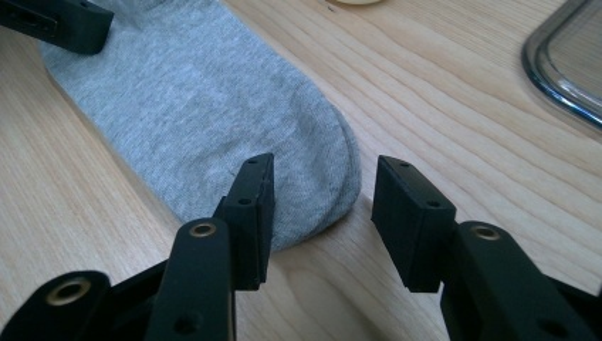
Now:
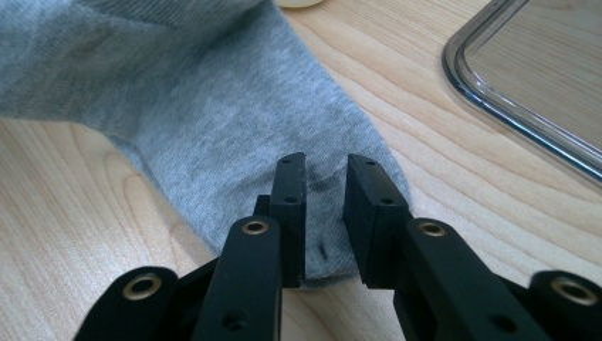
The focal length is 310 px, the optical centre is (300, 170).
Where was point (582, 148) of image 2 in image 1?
out of view
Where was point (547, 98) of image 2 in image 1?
out of view
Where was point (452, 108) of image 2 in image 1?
[534, 111]
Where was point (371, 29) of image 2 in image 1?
[440, 26]
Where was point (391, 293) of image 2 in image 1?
hidden
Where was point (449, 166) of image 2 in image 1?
[534, 173]
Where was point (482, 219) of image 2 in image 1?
[575, 232]
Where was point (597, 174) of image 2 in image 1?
out of view
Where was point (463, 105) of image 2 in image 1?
[547, 108]
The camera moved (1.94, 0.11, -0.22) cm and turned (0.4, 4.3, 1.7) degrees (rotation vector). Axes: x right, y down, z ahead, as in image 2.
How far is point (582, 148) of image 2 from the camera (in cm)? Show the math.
Same point in image 1: out of view, so can't triangulate
Depth ≈ 12.6 cm
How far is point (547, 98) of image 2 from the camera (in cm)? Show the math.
Same point in image 1: out of view, so can't triangulate
Depth ≈ 13.8 cm
